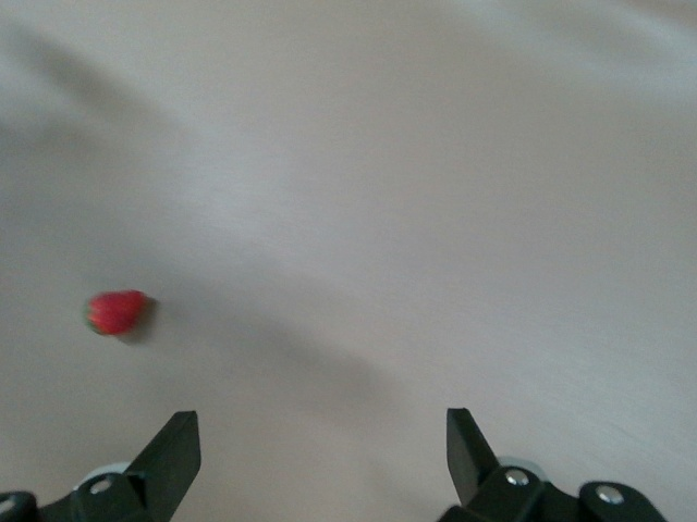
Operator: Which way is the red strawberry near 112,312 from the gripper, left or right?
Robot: Left, that's it.
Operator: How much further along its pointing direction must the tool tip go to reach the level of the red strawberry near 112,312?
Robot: That'd be 13.0 cm.
